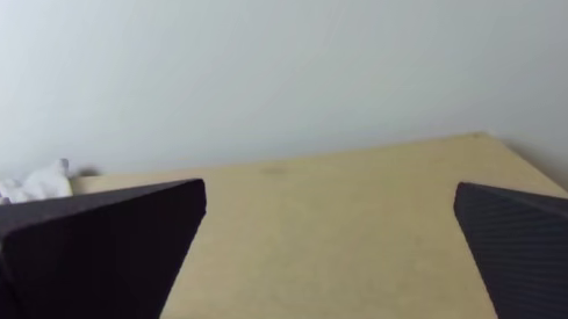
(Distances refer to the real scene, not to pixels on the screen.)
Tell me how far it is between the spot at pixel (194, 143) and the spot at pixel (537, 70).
574mm
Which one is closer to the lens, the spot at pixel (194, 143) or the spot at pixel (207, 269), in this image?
the spot at pixel (207, 269)
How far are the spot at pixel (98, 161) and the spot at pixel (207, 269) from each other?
389mm
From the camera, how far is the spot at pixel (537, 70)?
556mm
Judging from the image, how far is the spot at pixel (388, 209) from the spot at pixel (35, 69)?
596mm
